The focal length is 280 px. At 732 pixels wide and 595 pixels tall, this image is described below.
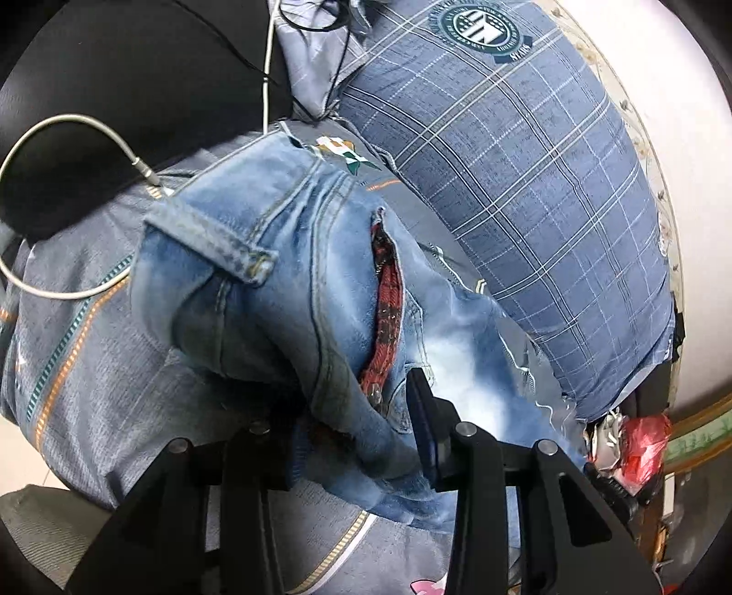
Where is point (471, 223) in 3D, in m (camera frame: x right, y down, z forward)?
(0.172, -0.125, 0.410)

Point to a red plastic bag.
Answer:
(645, 439)

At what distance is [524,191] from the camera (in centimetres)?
36.6

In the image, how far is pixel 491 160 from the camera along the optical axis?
35.4cm

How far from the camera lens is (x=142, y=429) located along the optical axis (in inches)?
4.32

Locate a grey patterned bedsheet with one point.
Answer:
(82,366)

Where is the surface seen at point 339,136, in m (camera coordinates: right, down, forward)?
(-0.034, -0.241, 0.356)

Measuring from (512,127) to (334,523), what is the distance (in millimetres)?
514

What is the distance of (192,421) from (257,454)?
10.2cm

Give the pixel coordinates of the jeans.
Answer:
(284, 274)

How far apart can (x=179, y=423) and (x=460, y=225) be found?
433mm

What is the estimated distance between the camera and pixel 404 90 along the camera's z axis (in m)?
0.318

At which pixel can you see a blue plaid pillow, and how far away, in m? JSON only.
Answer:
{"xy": [525, 182], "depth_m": 0.359}

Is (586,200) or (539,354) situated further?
(539,354)

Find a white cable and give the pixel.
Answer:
(68,118)

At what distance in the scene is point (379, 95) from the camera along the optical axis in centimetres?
32.8

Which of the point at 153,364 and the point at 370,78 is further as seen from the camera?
the point at 370,78

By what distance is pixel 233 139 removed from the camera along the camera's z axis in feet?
0.734

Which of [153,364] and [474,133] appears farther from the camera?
[474,133]

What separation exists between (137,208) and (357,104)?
335mm

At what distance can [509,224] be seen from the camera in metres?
0.397

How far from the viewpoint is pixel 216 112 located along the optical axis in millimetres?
188
